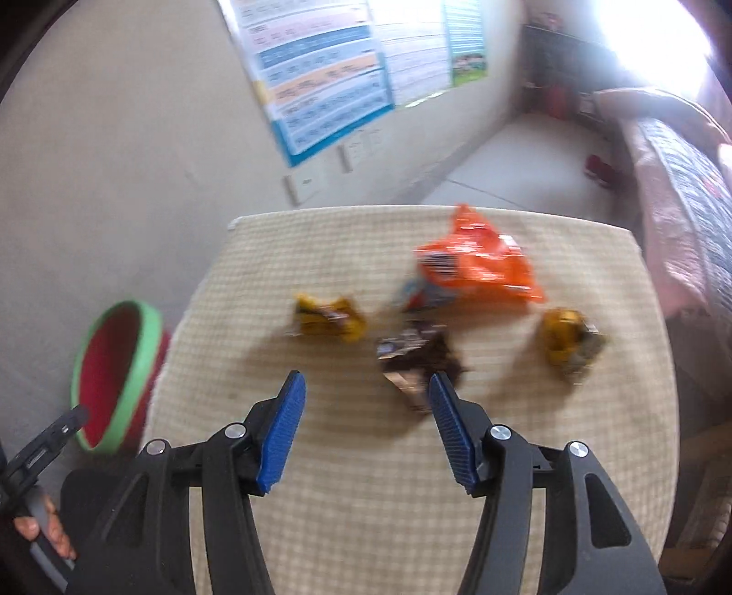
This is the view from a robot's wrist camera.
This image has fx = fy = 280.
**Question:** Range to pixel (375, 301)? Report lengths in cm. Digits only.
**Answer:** 24.8

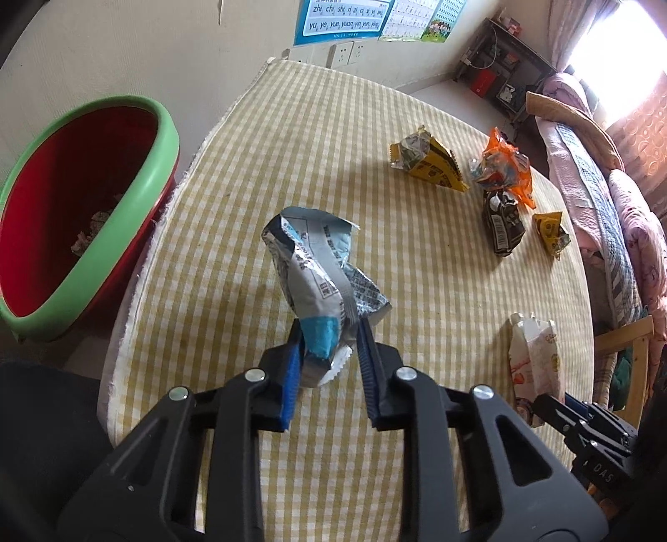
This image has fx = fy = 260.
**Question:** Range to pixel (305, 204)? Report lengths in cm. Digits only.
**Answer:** 18.0

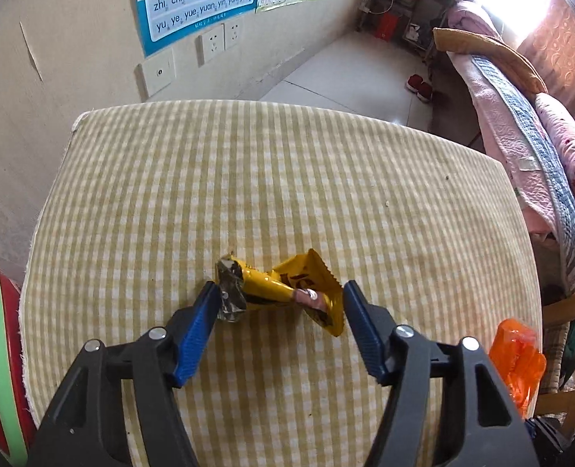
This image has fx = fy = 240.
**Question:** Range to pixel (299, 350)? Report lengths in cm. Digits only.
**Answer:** 12.5

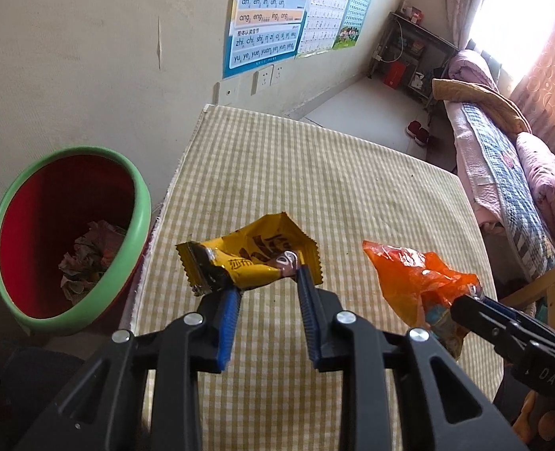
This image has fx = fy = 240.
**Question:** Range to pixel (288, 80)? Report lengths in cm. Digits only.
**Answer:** 84.4

